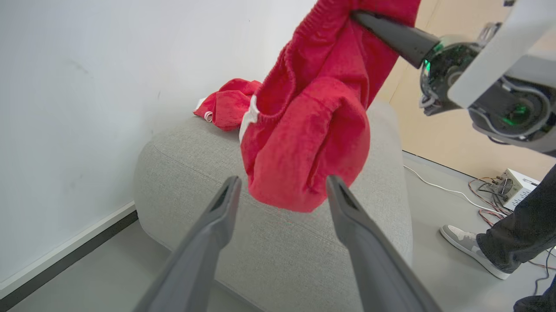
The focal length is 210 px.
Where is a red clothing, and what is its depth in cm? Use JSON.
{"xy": [223, 108], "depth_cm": 41.5}
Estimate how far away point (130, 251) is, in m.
0.552
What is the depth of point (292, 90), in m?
0.204
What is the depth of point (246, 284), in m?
0.393
